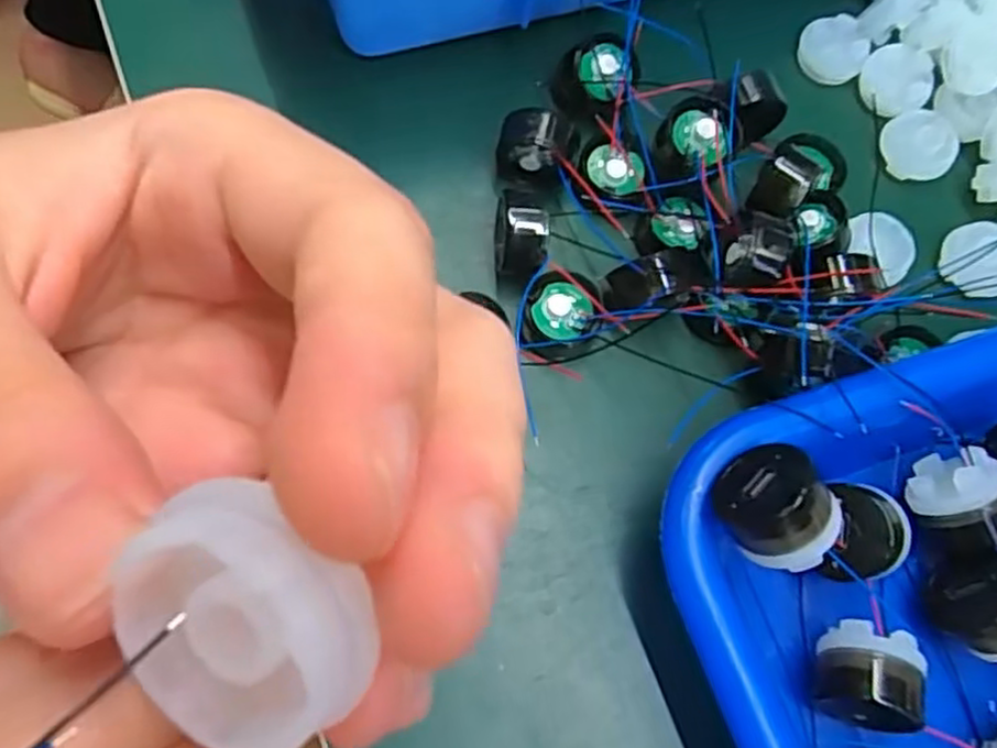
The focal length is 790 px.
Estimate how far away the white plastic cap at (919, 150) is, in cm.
23.4
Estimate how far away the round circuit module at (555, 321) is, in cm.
20.2
